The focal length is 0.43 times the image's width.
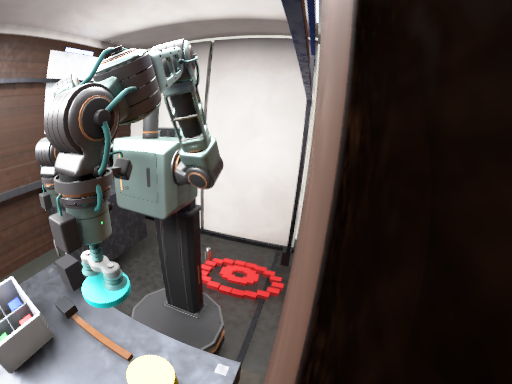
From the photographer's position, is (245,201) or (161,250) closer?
(161,250)

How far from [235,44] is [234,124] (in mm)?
864

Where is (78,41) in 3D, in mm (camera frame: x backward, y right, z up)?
(-1339, -1764, 1496)

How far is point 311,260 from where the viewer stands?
1.08 inches

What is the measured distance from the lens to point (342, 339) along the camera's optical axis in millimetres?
162

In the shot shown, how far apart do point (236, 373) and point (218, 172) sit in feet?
1.83

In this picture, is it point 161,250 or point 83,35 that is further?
point 83,35

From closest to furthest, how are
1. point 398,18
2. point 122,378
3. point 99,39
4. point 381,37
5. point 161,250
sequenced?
point 398,18, point 381,37, point 122,378, point 161,250, point 99,39

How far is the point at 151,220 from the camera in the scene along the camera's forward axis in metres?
2.75

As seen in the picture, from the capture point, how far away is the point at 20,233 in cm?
116.5

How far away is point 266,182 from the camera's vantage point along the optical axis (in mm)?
2255

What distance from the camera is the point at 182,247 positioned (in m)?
0.99

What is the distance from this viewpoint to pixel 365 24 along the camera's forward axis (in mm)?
216

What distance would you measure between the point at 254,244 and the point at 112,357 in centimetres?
214.4

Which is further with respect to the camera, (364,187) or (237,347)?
(237,347)

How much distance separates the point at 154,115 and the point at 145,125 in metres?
0.05

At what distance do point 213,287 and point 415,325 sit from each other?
1807mm

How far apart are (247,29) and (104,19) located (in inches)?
52.48

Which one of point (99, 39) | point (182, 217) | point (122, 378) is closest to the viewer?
point (122, 378)

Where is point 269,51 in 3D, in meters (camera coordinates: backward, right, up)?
(-1.877, 0.132, 1.375)

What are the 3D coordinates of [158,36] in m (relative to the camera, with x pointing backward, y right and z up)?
(-1.799, -1.034, 1.650)

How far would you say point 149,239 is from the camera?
2.30 m

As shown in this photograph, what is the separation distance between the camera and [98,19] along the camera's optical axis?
3.749 feet
